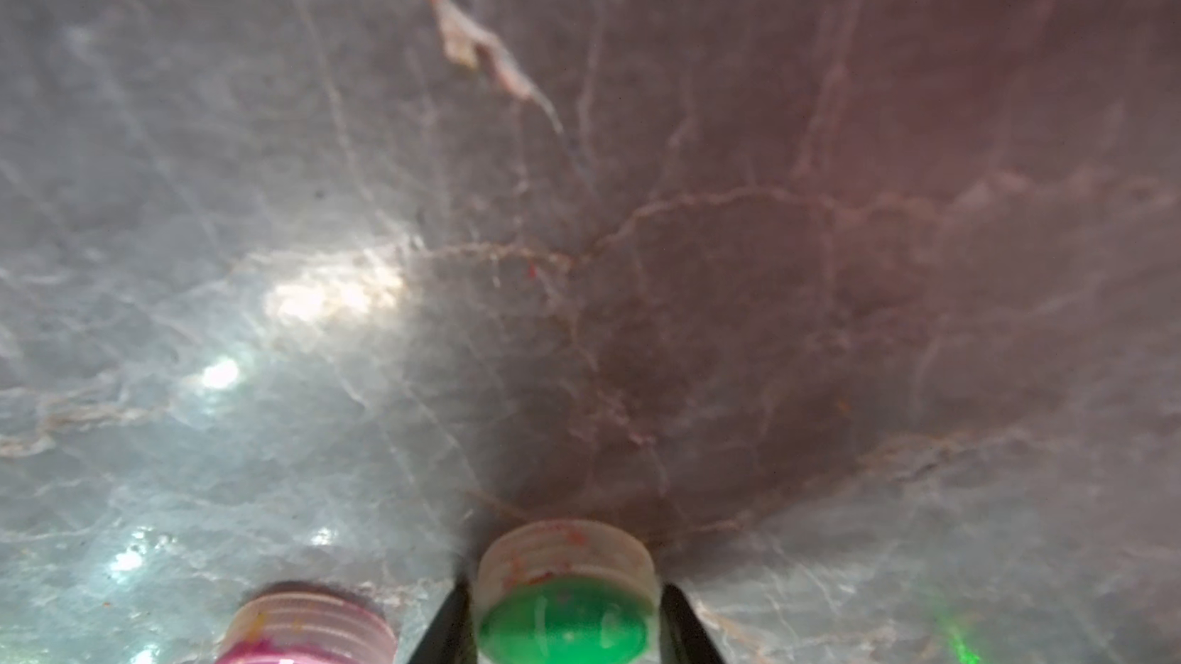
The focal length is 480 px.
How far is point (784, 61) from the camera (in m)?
0.05
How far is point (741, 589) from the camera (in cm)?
9.8
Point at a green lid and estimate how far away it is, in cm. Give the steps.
Position in the image: (567, 628)
Edges: (484, 617), (647, 641)
Apparent size = √((647 - 484)² + (641 - 617)²) = 165 px
Physical size ≈ 2.9 cm
Distance = focal length × physical size / apparent size = 480 × 2.9 / 165 = 8.4 cm
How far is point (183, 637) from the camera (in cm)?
10.3
